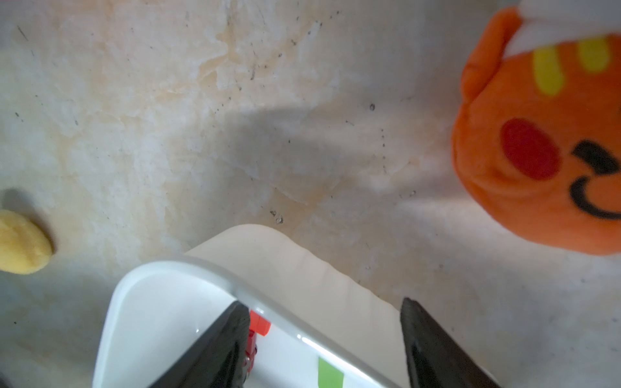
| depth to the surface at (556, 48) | 6.3 centimetres |
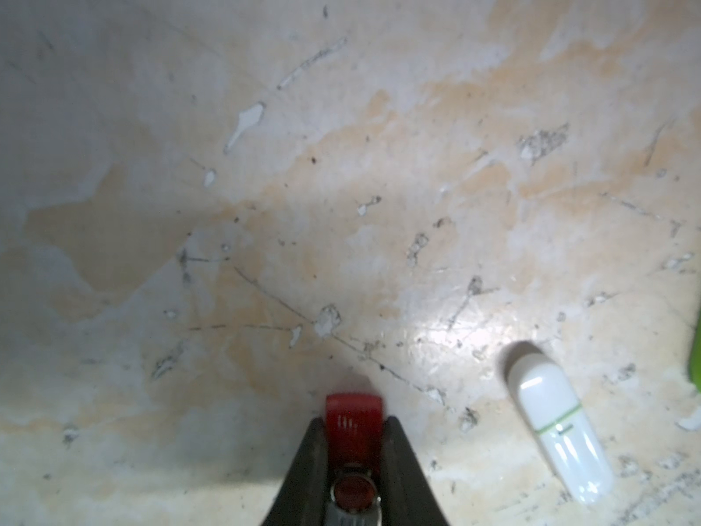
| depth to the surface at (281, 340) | 8.7 centimetres |
